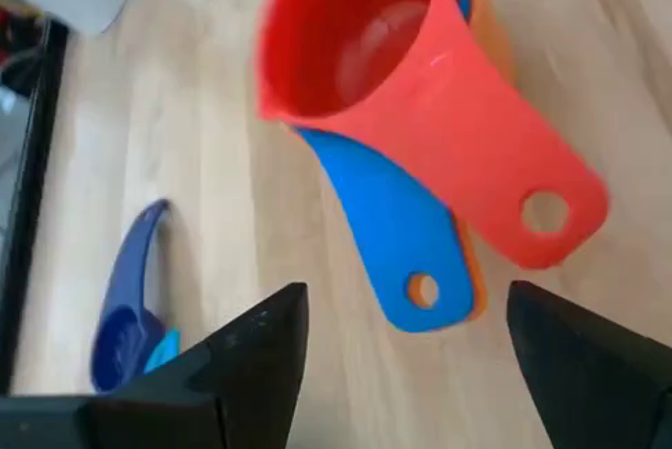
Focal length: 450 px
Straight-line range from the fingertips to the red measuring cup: 0.110m.
